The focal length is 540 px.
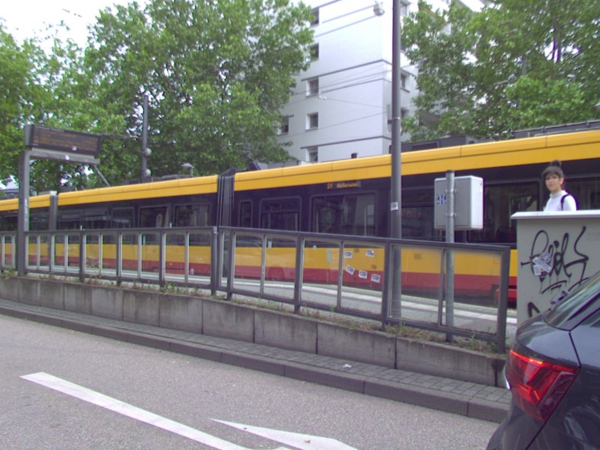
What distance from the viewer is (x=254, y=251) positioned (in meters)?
14.8

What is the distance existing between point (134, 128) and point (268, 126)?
33.1ft

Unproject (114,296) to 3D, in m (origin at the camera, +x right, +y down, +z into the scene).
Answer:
(-2.98, 1.12, 8.56)

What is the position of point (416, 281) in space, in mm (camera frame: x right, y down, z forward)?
(2531, 1198, 11684)

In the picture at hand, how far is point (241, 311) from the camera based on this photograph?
669 cm

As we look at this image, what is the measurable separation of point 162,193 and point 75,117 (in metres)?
20.6

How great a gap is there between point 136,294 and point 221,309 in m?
1.98

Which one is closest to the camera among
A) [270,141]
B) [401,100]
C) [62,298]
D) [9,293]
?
[401,100]

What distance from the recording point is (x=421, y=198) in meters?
13.8

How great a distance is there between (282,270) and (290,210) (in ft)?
10.7

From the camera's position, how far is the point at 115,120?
34.3 m

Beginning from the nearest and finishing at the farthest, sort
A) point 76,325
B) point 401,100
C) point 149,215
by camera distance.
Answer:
point 401,100 < point 76,325 < point 149,215

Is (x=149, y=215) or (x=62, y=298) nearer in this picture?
(x=62, y=298)

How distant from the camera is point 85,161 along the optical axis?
12389mm

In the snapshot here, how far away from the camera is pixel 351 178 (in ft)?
42.5

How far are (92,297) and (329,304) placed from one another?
181 inches

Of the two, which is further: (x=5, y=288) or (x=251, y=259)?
(x=251, y=259)

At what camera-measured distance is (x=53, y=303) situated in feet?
32.9

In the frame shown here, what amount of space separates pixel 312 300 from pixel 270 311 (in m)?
0.56

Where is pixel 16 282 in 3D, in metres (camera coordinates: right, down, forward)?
(-5.93, 1.16, 11.14)

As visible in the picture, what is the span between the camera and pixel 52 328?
28.9 ft

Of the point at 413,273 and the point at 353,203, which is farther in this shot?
the point at 353,203

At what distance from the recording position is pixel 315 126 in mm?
44477
